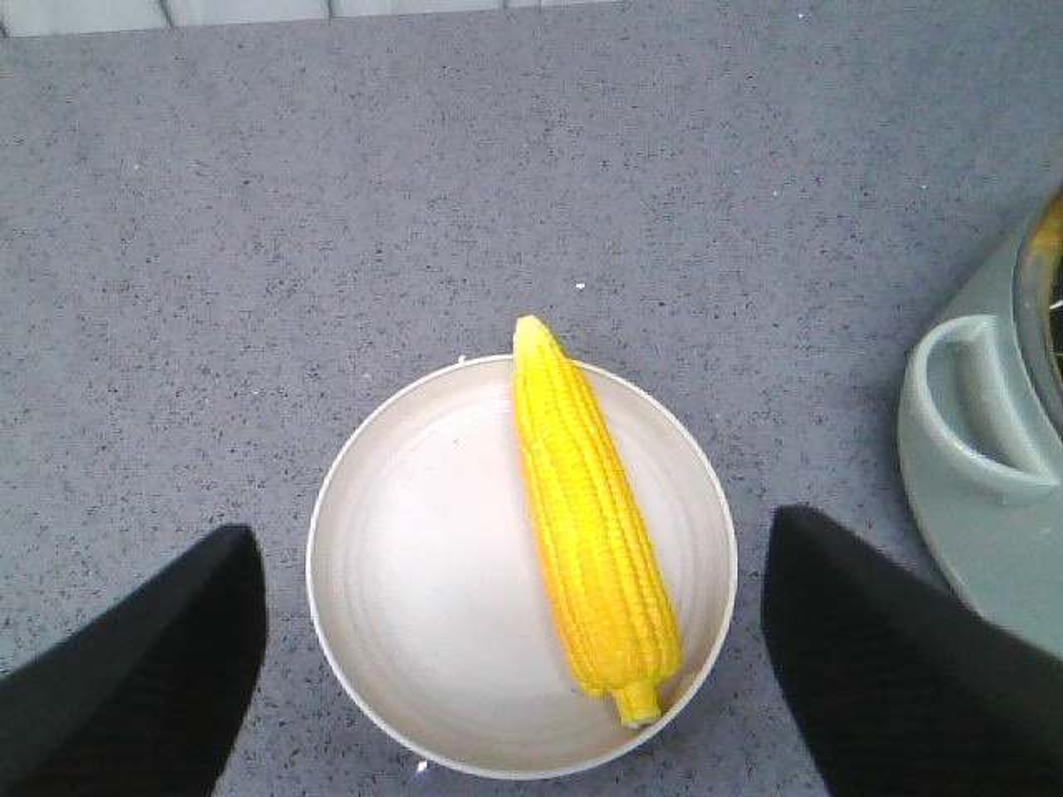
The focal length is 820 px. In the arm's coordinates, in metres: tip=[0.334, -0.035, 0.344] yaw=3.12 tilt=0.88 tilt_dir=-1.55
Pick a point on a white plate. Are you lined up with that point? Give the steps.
White plate: at (416, 581)
Going straight down, the gripper lands at: (526, 730)
Error right in the picture ≈ -0.051 m
Error up in the picture ≈ 0.065 m
Picture right, in the arm's axes = (cos(yaw), sin(yaw)) = (cos(3.12), sin(3.12)) = (-1.000, 0.022)
Picture up, in the arm's axes = (-sin(yaw), cos(yaw)) = (-0.022, -1.000)
Move = error right × picture right + error up × picture up = -0.051 × (-1.000, 0.022) + 0.065 × (-0.022, -1.000) = (0.050, -0.066) m
New position = tip + move = (0.334, -0.035) + (0.050, -0.066) = (0.384, -0.101) m
Distance to move = √(0.050² + (-0.066)²) = 0.083 m
Lined up (within 0.02 m)? 0.083 ≥ 0.02, so no
